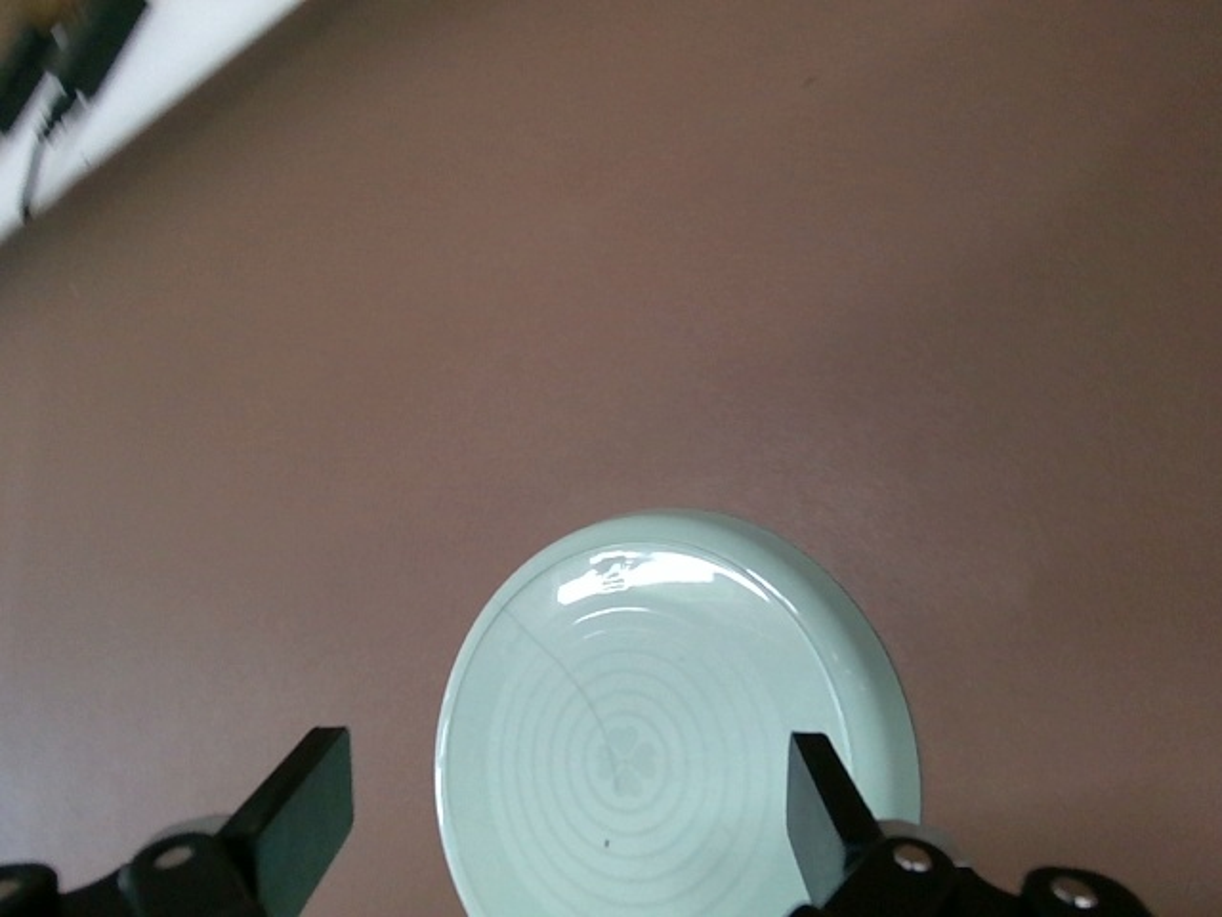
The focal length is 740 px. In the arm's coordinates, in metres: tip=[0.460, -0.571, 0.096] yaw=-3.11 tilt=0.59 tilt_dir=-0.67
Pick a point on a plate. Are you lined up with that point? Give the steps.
Plate: pixel (638, 673)
Where the gripper would land: (707, 722)
Error right in the image ≈ -0.024 m
Error up in the image ≈ 0.016 m
Image right, in the arm's axes = (cos(yaw), sin(yaw)) = (cos(-3.11), sin(-3.11)) = (-1.000, -0.032)
Image up, in the arm's axes = (-sin(yaw), cos(yaw)) = (0.032, -1.000)
Move = error right · image right + error up · image up = -0.024 · (-1.000, -0.032) + 0.016 · (0.032, -1.000) = (0.025, -0.015) m
Target = tip + move = (0.460, -0.571) + (0.025, -0.015) = (0.485, -0.586) m
Distance to move = √(0.025² + (-0.015)²) = 0.029 m
Lined up (within 0.02 m)? 0.029 ≥ 0.02, so no
